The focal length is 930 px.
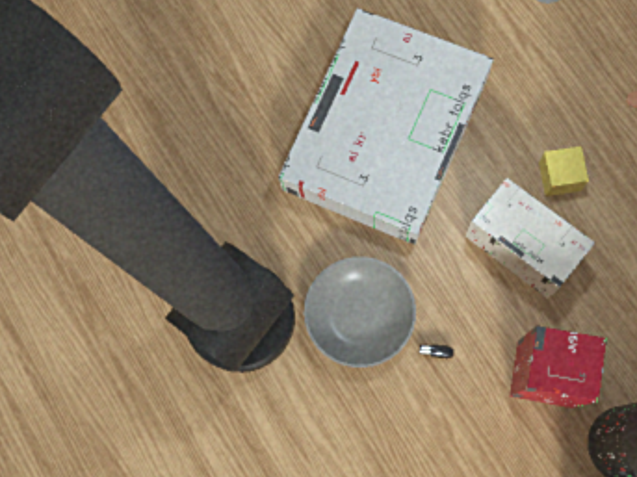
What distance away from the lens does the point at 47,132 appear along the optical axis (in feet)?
1.775

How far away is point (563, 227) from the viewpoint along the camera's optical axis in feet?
3.403

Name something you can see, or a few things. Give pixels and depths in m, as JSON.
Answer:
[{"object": "box", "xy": [558, 368], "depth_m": 0.945}, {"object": "cube", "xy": [563, 171], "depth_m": 1.085}]

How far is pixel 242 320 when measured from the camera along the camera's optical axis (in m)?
0.973

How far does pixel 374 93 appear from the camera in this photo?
1108 millimetres

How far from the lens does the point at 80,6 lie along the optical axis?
122.1 centimetres

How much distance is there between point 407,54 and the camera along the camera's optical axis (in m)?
1.117

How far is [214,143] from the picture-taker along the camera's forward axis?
1.166 metres

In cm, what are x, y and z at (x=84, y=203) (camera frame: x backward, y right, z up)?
(-63.5, -16.1, 2.4)

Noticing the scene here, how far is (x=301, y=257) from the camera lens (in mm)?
1125
